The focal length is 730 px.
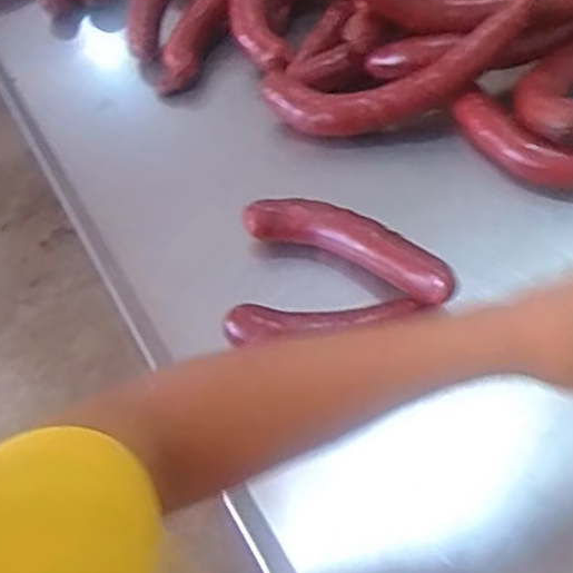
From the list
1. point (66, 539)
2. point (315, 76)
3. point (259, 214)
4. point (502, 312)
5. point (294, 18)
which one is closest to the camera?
point (66, 539)

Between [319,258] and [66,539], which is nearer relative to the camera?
[66,539]

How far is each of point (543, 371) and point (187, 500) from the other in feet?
0.626

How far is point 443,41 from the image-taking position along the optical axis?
2.425ft

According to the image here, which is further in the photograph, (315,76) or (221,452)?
(315,76)

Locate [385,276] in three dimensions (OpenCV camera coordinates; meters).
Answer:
(0.082, -0.008, 0.601)

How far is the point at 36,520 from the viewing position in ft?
0.865

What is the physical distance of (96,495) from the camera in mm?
283

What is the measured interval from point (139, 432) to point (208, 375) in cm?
4.0

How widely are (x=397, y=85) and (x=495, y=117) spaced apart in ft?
0.350

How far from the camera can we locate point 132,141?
884 mm

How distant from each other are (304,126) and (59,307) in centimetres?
127.6

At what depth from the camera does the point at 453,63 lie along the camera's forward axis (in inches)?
28.01

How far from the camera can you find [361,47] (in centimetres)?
78.1

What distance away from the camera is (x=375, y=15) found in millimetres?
754

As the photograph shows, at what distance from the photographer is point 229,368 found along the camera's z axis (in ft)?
1.187

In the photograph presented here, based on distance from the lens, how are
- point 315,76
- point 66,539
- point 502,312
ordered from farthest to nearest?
point 315,76 > point 502,312 > point 66,539

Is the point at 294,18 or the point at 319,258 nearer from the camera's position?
the point at 319,258

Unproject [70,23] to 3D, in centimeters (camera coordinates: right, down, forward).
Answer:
(-30.2, -37.0, 104.1)

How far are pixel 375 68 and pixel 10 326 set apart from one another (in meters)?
1.375

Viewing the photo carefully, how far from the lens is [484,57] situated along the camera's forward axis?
70.8 centimetres

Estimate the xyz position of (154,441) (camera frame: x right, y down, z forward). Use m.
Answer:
(-0.061, 0.072, 0.352)
